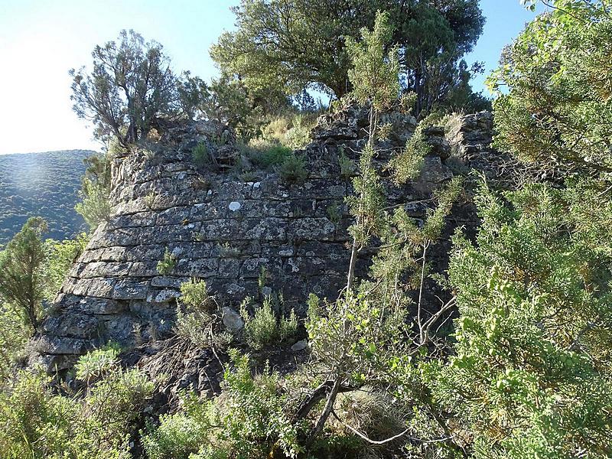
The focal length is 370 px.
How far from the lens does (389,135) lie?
6.34 m

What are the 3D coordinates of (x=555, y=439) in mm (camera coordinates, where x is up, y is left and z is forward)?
(-734, -873, 1294)

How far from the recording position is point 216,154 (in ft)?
22.0

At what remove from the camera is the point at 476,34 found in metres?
11.9

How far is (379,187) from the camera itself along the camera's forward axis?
14.3 feet

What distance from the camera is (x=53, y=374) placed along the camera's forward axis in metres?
5.00

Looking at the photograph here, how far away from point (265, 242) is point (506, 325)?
4.30 meters

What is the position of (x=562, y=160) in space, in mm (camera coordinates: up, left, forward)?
(541, -2007, 2895)

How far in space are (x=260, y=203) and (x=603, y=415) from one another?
4.95m

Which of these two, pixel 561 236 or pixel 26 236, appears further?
pixel 26 236

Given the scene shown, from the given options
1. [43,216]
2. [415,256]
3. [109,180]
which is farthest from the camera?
[43,216]

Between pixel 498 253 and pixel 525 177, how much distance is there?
289 cm

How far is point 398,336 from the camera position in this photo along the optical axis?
9.78 feet

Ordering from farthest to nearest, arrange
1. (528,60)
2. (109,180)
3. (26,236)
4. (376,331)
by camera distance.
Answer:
(109,180) → (26,236) → (528,60) → (376,331)

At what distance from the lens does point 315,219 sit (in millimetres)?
5609

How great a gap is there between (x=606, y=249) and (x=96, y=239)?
6.95 meters

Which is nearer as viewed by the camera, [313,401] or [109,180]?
[313,401]

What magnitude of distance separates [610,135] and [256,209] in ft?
14.5

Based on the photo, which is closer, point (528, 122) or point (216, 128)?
point (528, 122)

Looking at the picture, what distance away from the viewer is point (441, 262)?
5199 millimetres

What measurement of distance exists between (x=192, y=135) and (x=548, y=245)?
6.40 meters

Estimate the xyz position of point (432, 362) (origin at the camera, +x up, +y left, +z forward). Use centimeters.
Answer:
(-74, -70, 206)

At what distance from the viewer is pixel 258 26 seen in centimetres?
1053
